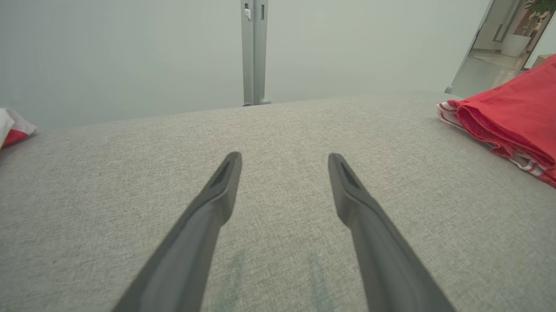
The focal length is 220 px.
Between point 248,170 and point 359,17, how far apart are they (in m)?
0.702

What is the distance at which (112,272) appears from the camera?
126 mm

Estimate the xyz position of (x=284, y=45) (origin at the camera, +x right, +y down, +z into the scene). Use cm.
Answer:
(2.0, -32.6, 61.9)

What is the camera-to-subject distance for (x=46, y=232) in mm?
141

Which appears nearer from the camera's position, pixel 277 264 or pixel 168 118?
pixel 277 264

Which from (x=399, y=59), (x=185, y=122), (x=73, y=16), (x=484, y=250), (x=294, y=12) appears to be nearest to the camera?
(x=484, y=250)

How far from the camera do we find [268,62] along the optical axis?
63.0cm

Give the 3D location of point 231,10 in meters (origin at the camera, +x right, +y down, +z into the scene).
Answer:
(-0.114, -0.360, 0.511)

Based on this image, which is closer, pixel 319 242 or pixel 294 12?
pixel 319 242

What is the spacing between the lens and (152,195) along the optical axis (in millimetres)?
173

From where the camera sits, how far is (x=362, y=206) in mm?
75

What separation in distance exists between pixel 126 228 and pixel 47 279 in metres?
0.047

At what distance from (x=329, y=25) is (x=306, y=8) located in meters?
0.094

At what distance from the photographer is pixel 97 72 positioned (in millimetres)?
473

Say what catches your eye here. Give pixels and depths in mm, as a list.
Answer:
- grey metal post (254, 49): 593 mm

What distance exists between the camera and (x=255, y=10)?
1.763 feet

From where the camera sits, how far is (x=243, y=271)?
0.132 m

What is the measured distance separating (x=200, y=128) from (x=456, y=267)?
0.907 feet
